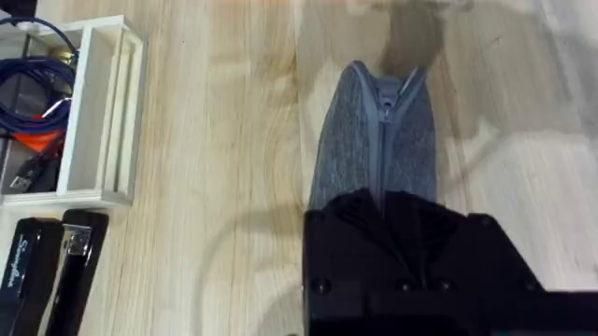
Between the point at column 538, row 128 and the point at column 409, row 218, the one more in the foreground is the point at column 409, row 218.
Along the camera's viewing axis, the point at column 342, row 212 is 143 mm out.
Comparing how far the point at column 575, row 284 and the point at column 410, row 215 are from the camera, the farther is the point at column 575, row 284.
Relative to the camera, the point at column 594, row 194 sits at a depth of 258 mm.
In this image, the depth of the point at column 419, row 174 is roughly 228 mm.
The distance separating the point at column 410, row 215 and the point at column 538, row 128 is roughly 214 mm.
